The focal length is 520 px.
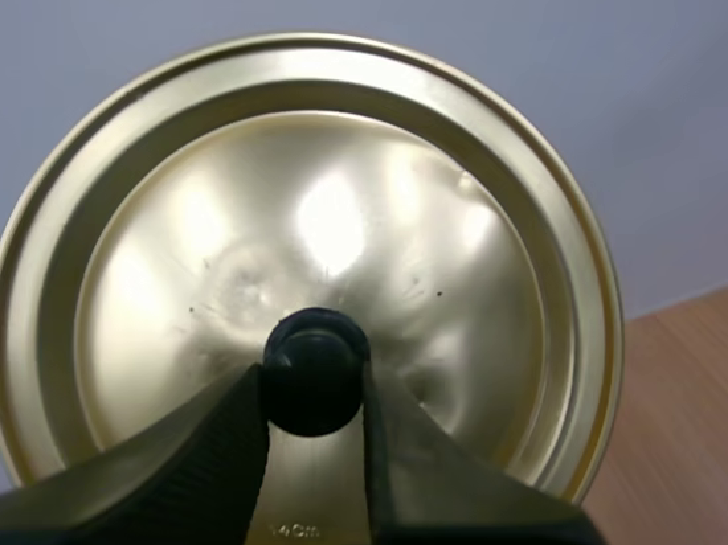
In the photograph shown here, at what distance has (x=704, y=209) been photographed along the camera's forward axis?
0.365 m

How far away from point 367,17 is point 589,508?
0.351 metres

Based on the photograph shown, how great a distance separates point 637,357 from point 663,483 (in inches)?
4.01

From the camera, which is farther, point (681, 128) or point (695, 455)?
point (695, 455)

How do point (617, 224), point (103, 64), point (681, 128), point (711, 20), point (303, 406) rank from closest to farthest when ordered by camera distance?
point (303, 406) → point (103, 64) → point (711, 20) → point (681, 128) → point (617, 224)

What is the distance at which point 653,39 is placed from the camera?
255mm

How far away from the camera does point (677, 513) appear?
0.351m

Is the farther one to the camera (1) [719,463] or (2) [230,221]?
(1) [719,463]

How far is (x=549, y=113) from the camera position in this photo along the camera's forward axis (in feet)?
0.894

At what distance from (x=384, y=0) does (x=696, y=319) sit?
15.26 inches

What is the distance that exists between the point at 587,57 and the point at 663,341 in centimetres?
28.1

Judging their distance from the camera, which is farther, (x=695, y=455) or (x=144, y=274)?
(x=695, y=455)

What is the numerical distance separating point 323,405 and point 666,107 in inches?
10.97

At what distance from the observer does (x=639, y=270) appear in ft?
1.317

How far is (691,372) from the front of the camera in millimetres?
408

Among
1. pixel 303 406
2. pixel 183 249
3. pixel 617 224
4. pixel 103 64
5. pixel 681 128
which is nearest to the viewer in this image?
pixel 303 406

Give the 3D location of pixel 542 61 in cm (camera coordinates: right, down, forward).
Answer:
(8.8, -10.5, 24.9)

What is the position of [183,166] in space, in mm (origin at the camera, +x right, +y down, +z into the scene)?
(-53, -31, 151)

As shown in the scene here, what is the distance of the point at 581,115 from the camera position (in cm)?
27.8

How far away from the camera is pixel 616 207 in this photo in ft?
1.116

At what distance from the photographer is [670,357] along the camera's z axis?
419mm

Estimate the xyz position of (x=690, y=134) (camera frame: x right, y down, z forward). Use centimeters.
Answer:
(20.0, -8.5, 30.8)

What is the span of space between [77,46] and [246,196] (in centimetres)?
11.7
